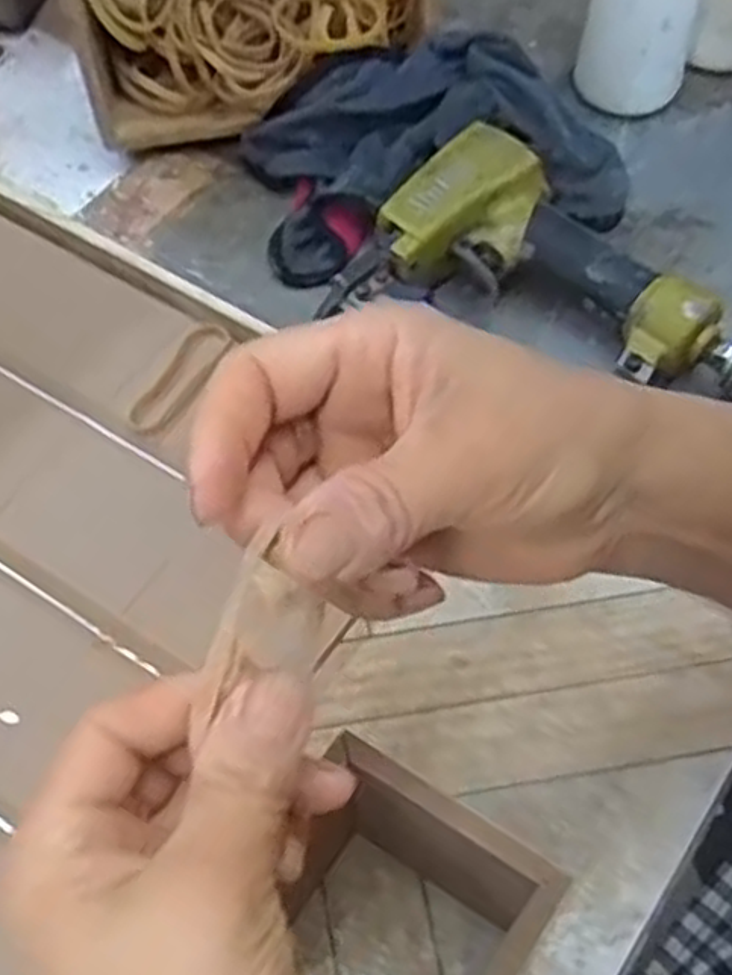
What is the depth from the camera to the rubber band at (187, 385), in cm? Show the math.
Edges: (222, 326), (138, 435)
Real span across the view ≈ 7.0 cm
Apparent span = √((222 − 138)² + (435 − 326)²) = 138 px
Focal length ≈ 1010 px
Distance = focal length × real span / apparent span = 1010 × 7.0 / 138 = 51.2 cm
